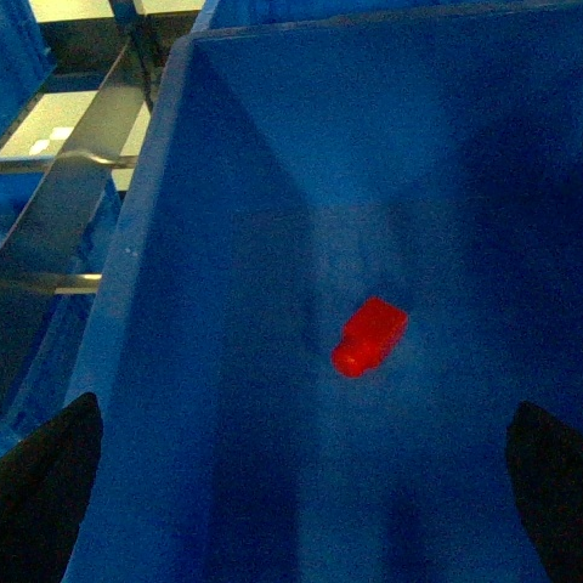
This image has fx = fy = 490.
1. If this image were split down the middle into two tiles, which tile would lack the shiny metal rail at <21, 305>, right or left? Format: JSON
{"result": "right"}
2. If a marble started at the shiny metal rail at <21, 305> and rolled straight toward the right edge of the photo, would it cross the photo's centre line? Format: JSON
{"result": "yes"}
